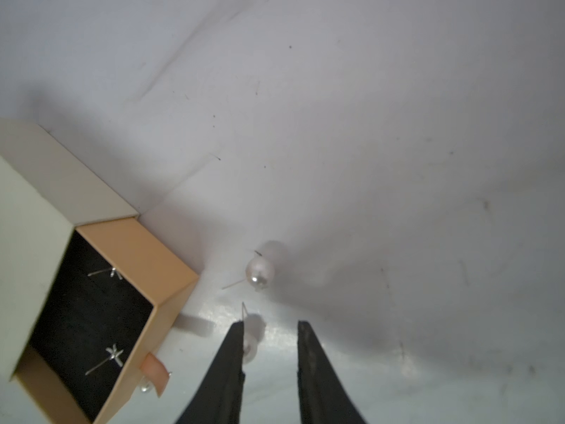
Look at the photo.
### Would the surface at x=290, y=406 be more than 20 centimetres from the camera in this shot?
No.

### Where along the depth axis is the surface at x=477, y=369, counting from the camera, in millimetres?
About 100 millimetres.

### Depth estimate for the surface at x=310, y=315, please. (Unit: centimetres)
The surface at x=310, y=315 sits about 11.2 centimetres away.

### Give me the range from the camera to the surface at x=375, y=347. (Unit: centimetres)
Maybe 10.8 centimetres.

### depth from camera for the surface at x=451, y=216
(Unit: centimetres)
Its depth is about 9.7 centimetres.

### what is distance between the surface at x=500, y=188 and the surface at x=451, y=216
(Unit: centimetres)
Approximately 1.8 centimetres.

